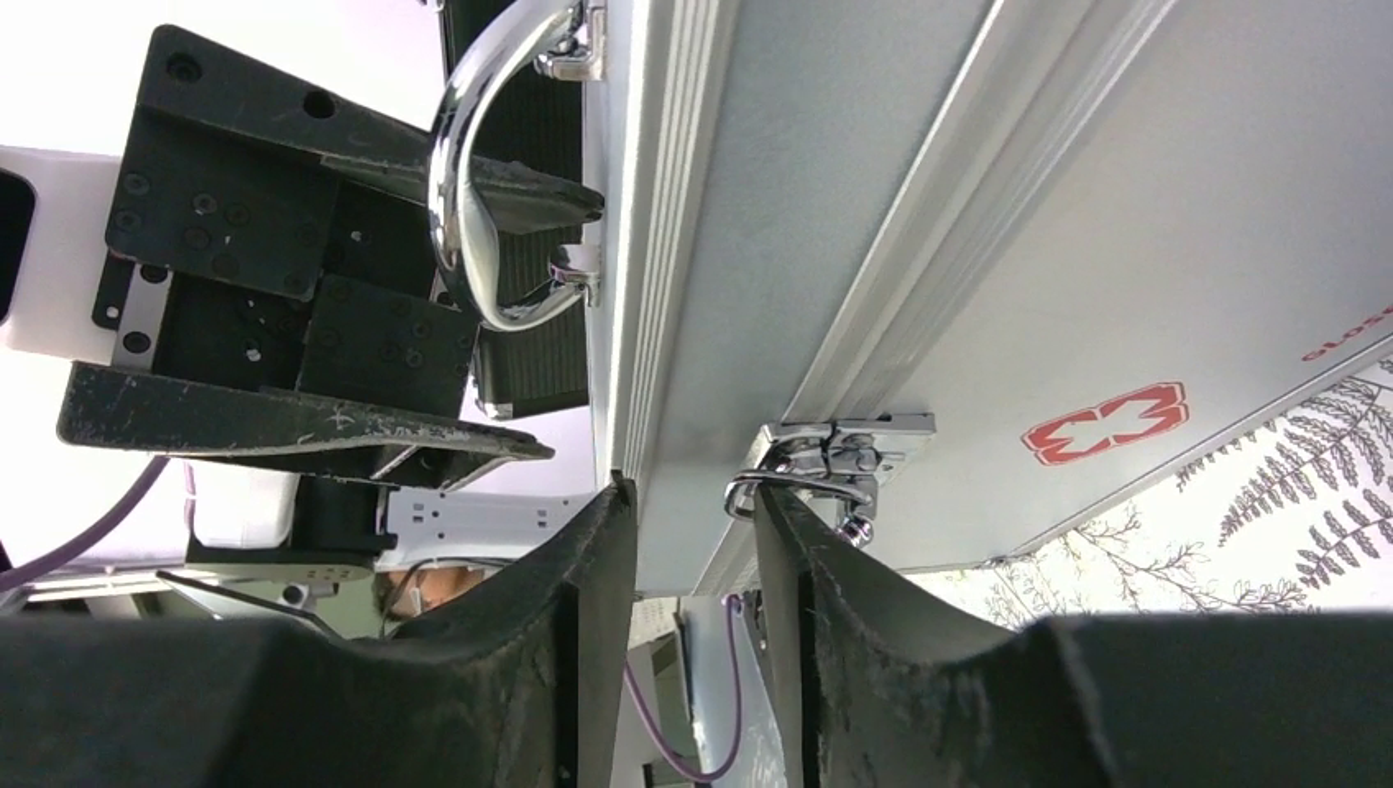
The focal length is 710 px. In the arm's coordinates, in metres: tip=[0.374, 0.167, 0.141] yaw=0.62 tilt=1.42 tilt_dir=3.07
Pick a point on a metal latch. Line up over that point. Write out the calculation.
Metal latch: at (838, 458)
Spot straight below the gripper: (905, 475)
Gap right in the image ≈ 0.006 m, after correcting for the viewing angle (in raw pixels, the point is left of the landing spot)
Gap up in the image ≈ 0.007 m
Image right, in the arm's axes = (cos(yaw), sin(yaw)) = (cos(0.62), sin(0.62)) = (0.814, 0.581)
Image up, in the arm's axes = (-sin(yaw), cos(yaw)) = (-0.581, 0.814)
Move = gap right × image right + gap up × image up = 0.006 × (0.814, 0.581) + 0.007 × (-0.581, 0.814) = (0.001, 0.009) m
New position = tip + move = (0.374, 0.167) + (0.001, 0.009) = (0.375, 0.176) m
Length of the move = √(0.001² + 0.009²) = 0.009 m
Lined up to begin with (within 0.02 m)? 0.009 < 0.02, so yes
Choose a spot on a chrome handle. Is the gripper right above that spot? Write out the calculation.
Chrome handle: at (524, 33)
Spot straight below the gripper: (905, 475)
Gap right in the image ≈ -0.016 m
Gap up in the image ≈ 0.093 m
Image right, in the arm's axes = (cos(yaw), sin(yaw)) = (cos(0.62), sin(0.62)) = (0.814, 0.581)
Image up, in the arm's axes = (-sin(yaw), cos(yaw)) = (-0.581, 0.814)
Move = gap right × image right + gap up × image up = -0.016 × (0.814, 0.581) + 0.093 × (-0.581, 0.814) = (-0.067, 0.066) m
New position = tip + move = (0.374, 0.167) + (-0.067, 0.066) = (0.307, 0.233) m
Length of the move = √((-0.067)² + 0.066²) = 0.094 m
Lined up (within 0.02 m)? 0.094 ≥ 0.02, so no
